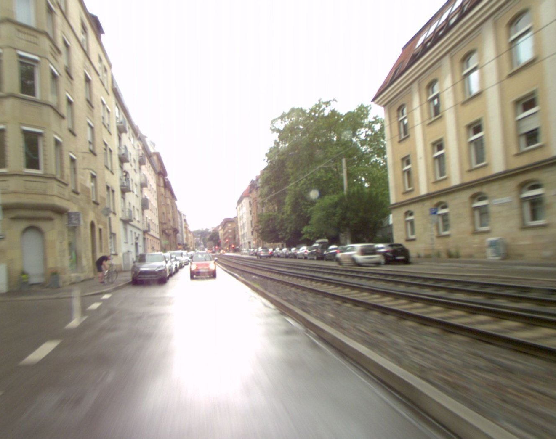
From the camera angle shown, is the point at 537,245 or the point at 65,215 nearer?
the point at 65,215

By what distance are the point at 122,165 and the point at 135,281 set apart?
57.4ft

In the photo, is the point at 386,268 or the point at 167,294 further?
the point at 386,268

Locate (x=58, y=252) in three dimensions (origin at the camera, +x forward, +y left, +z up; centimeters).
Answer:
(1566, 999, -146)

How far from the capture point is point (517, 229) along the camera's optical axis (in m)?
22.8

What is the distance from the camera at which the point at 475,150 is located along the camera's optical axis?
26306 mm

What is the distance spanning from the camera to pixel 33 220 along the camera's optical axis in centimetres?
1488

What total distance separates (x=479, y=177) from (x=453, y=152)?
3.10m

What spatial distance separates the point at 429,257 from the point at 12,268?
74.5 feet

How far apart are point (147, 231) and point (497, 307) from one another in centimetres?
4089

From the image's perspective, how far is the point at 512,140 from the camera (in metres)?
23.3

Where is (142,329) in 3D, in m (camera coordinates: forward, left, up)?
(7.82, 3.00, -2.40)

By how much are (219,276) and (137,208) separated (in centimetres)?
2358

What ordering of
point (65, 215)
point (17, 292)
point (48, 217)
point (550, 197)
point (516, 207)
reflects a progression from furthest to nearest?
1. point (516, 207)
2. point (550, 197)
3. point (65, 215)
4. point (48, 217)
5. point (17, 292)

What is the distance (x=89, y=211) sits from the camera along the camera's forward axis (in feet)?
68.9

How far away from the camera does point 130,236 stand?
3334 centimetres

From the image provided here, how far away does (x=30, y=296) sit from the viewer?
12742mm

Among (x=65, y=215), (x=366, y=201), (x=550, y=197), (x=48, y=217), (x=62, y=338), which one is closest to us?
(x=62, y=338)

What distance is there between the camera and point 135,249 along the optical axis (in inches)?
1399

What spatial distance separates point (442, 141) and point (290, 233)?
37.1 metres

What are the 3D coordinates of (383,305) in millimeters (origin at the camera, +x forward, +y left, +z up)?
(9016, -2201, -1946)

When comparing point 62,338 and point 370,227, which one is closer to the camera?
point 62,338

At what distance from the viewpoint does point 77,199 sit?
62.3 feet
